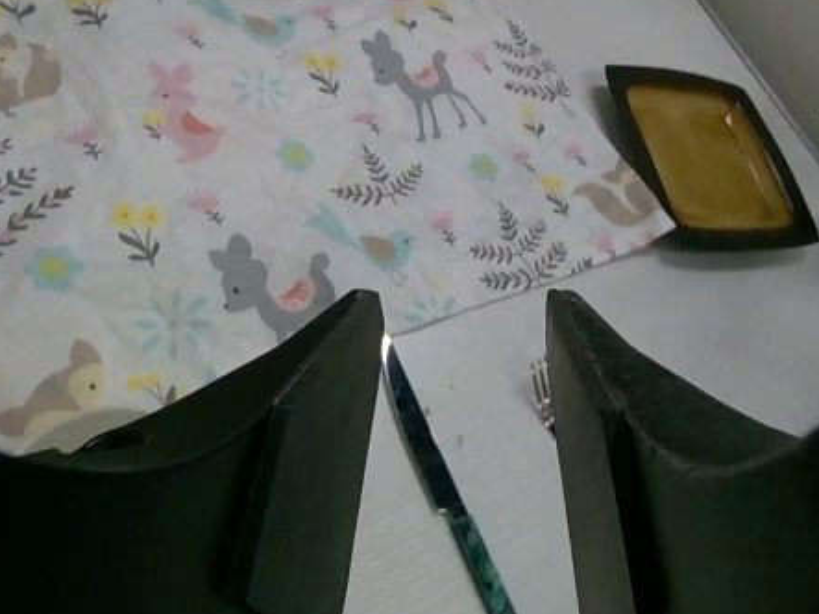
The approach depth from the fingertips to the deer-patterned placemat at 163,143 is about 0.243 m.
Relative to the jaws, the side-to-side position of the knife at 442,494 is 0.020 m to the left.
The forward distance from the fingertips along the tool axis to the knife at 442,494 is 0.059 m.
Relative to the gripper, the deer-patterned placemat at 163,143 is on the left.
